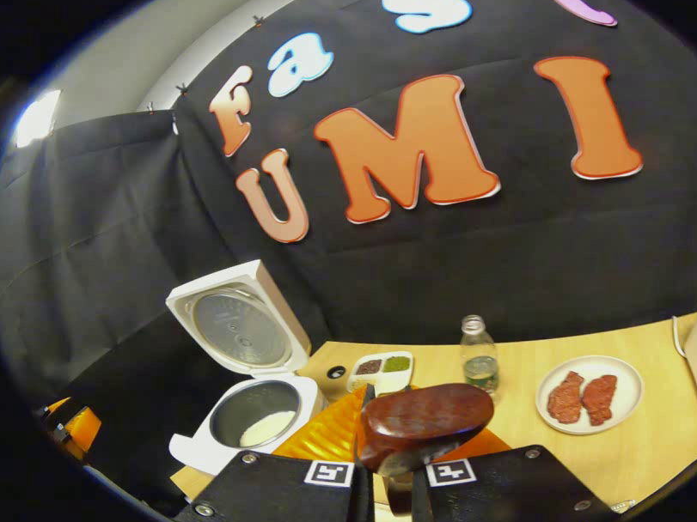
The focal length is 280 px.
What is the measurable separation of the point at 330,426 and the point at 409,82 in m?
0.63

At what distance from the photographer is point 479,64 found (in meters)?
0.36

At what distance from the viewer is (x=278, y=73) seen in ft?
1.97

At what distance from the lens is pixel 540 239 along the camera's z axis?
0.46 metres

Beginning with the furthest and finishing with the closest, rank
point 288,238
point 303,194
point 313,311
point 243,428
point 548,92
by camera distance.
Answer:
1. point 313,311
2. point 288,238
3. point 303,194
4. point 243,428
5. point 548,92

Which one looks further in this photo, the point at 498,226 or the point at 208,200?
the point at 208,200

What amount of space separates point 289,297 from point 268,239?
251 mm

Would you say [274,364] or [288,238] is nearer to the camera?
[274,364]

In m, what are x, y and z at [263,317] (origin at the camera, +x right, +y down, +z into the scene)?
(-0.142, 0.103, 0.431)

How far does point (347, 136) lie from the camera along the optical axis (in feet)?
1.93

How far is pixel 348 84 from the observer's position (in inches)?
20.67

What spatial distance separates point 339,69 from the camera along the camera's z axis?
1.691ft

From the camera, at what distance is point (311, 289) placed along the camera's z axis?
3.033 feet

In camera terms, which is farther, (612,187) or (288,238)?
(288,238)

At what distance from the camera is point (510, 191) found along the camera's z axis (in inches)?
17.93

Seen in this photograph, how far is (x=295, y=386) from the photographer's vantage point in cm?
44.5

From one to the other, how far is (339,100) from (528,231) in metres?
0.55

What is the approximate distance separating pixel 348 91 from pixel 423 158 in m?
0.27

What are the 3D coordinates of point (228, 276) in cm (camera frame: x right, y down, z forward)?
(-18.6, 2.7, 39.6)

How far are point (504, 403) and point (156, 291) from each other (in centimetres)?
118.8

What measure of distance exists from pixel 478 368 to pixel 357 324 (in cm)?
55.0

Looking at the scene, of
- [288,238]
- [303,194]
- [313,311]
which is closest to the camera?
[303,194]

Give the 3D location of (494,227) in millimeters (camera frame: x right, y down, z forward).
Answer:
(298, -79, 506)
